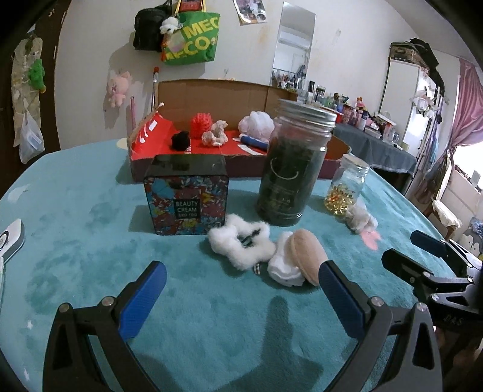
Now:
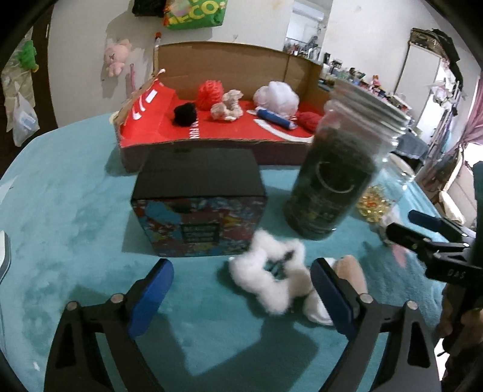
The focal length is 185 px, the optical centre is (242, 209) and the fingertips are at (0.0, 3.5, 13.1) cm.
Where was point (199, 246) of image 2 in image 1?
[187, 222]
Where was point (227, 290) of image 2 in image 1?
[207, 256]
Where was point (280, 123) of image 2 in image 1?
[260, 147]
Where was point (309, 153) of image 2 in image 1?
[267, 157]
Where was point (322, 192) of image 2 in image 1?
[277, 182]
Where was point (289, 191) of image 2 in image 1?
[258, 190]
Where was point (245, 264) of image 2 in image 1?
[219, 231]
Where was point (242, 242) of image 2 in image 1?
[218, 219]
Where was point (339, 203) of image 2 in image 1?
[291, 188]
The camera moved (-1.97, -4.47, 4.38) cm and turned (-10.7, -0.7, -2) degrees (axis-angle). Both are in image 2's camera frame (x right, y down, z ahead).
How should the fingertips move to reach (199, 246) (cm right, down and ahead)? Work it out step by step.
Match in image 1: (187, 222)
Lens distortion: small
Corrected for the turn = (187, 222) rotated by (10.7, 0.7, 2) degrees = (189, 185)
Disparity in y = 185 - 246 = -61 px
Pixels from centre = 185 - 209 = -24 px
Depth = (focal length * move down - pixels from centre * move ahead) / disparity = (185 * (-4.47) - (-24) * 4.38) / (-61) = (-826.95 - (-105.12)) / (-61) = -721.83 / (-61) = 11.8 cm
Right of the camera = (x - centre x) * depth / focal length = (199 - 242) * 11.8 / 185 = -2.7 cm
Down from the camera = (y - centre y) * depth / focal length = (246 - 209) * 11.8 / 185 = 2.4 cm
Offset = (right, down, depth) - fingertips = (-2.7, 2.4, 11.8) - (0.0, 3.5, 13.1) = (-2.7, -1.1, -1.3) cm
Would the fingertips close on that exact spot? maybe
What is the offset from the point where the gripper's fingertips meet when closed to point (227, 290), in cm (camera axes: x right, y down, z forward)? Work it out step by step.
Match in image 1: (207, 256)
Lens distortion: small
Corrected for the turn = (207, 256) rotated by (10.7, 0.7, 2) degrees = (209, 219)
Disparity in y = 219 - 290 = -71 px
Pixels from centre = 219 - 209 = 10 px
Depth = (focal length * move down - pixels from centre * move ahead) / disparity = (185 * (-4.47) - 10 * 4.38) / (-71) = (-826.95 - 43.8) / (-71) = -870.75 / (-71) = 12.3 cm
Right of the camera ≈ -1.0 cm
Down from the camera ≈ 5.8 cm
Offset = (right, down, depth) - fingertips = (-1.0, 5.8, 12.3) - (0.0, 3.5, 13.1) = (-1.0, 2.3, -0.8) cm
Would the fingertips close on that exact spot? no
